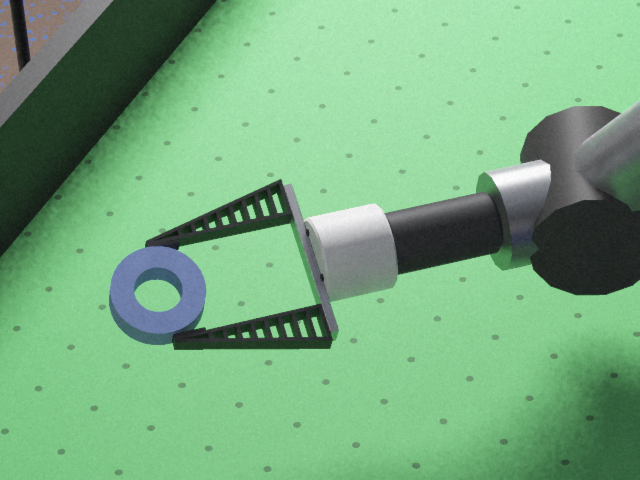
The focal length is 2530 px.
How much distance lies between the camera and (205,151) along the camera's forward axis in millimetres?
1951

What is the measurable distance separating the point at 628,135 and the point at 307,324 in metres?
0.244

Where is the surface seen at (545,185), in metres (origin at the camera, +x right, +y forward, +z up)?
(0.151, 1.695, 0.037)

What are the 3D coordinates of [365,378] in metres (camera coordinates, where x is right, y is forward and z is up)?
(0.032, 1.768, -0.097)

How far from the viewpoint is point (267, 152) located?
194.9cm

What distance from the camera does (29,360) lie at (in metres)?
1.789

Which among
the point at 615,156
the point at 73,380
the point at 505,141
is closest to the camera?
the point at 615,156

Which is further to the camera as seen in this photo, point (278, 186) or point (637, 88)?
point (637, 88)

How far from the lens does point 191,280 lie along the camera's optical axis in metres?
1.661

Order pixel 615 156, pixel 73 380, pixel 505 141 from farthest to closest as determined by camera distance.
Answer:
1. pixel 505 141
2. pixel 73 380
3. pixel 615 156

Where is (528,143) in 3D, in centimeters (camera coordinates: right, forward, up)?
(14.4, 174.7, 6.7)

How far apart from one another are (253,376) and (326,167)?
228 mm

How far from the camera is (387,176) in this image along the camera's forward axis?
1.925m

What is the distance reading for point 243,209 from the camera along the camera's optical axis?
169.3 cm

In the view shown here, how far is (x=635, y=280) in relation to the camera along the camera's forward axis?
171.7cm

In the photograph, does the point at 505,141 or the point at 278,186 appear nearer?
the point at 278,186

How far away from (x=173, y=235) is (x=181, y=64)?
1.227ft

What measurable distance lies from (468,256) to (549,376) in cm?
12.1

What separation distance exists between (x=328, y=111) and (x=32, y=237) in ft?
0.859

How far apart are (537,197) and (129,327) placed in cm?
28.6

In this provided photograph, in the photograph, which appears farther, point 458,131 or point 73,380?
point 458,131

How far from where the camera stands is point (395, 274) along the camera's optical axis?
5.507ft

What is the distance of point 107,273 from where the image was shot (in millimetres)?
1853
